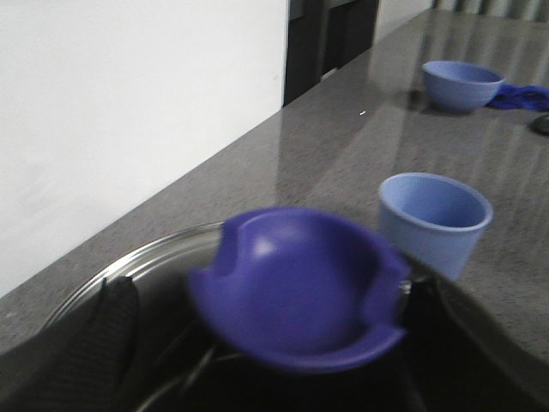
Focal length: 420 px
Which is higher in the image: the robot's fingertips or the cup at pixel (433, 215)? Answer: The cup at pixel (433, 215).
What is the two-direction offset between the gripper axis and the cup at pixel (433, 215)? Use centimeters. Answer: Right 13.7 centimeters and down 7.3 centimeters.
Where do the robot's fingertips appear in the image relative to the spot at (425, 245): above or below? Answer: Below.
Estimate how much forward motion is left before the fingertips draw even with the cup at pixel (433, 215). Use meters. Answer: 0.227 meters.
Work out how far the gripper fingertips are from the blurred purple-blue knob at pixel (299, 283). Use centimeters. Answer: 1.0 centimeters.
